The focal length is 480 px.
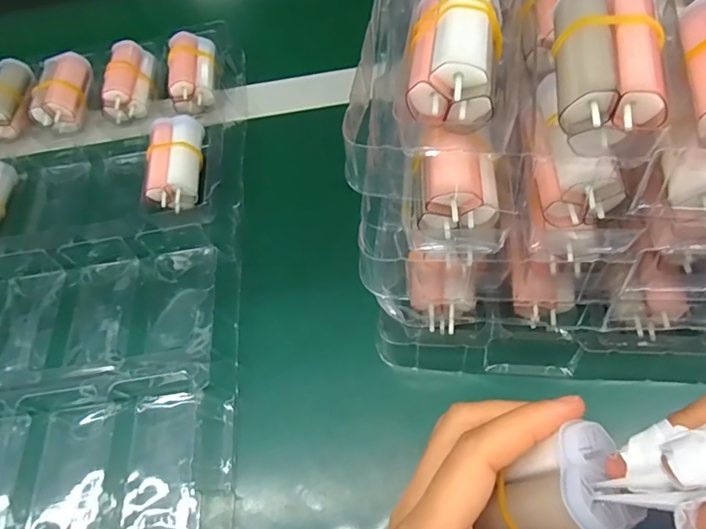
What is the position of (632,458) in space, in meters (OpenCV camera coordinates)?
(0.085, 0.059, 0.142)

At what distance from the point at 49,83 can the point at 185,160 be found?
0.149 metres

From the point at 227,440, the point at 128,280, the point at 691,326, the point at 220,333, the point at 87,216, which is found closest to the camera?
the point at 691,326

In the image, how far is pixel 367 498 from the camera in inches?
9.41

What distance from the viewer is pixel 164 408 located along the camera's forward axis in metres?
0.269

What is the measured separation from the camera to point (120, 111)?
376mm

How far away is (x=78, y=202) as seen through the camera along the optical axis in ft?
1.175

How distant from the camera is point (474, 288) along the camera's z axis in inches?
9.87

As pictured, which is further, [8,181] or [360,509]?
[8,181]

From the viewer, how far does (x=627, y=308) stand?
240mm

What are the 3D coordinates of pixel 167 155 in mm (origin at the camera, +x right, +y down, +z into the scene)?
(-125, -74, 326)

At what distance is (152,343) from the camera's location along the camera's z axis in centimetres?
29.0

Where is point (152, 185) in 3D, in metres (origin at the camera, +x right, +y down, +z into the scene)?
(-0.131, -0.052, 0.316)

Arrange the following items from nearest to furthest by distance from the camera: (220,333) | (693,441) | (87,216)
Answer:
(693,441) < (220,333) < (87,216)

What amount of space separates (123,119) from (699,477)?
0.409m

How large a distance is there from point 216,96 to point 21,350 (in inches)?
8.68

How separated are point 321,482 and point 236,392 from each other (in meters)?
0.068

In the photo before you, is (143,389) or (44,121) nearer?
(143,389)

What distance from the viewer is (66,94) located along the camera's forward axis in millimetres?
374

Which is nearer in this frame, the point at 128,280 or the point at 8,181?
the point at 128,280

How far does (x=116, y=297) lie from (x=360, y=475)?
0.627ft

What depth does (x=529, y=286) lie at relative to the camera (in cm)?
25.0

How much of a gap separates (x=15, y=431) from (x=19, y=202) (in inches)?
7.08
